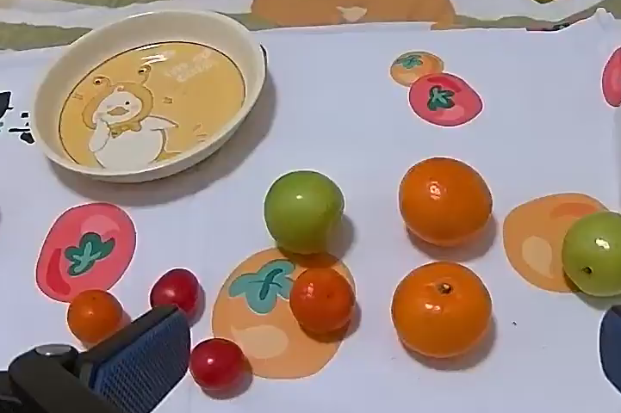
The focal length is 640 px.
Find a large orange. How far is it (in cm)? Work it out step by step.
Location: (444, 198)
Edge pixels: (399, 201), (492, 201)
Size in the image = 492 - 399 = 93 px
True size ≈ 5.9 cm
Distance from the camera = focal length × true size / size in the image = 640 × 5.9 / 93 = 40.6 cm
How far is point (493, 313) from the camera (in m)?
0.39
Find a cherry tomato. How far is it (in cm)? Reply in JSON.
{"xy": [218, 360], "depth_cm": 34.1}
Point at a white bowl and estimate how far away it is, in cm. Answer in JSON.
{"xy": [113, 104], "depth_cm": 50.2}
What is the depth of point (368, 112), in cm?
50.8
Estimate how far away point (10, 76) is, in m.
0.54
